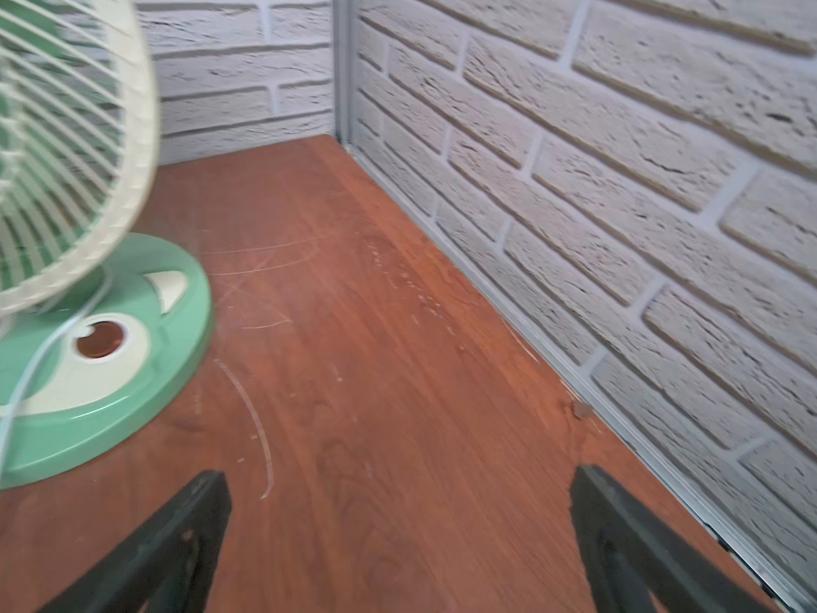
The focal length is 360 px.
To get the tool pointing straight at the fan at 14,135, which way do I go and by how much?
Left: 22.3 centimetres, then up: 6.8 centimetres.
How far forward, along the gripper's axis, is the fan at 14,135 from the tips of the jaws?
15.4 centimetres.
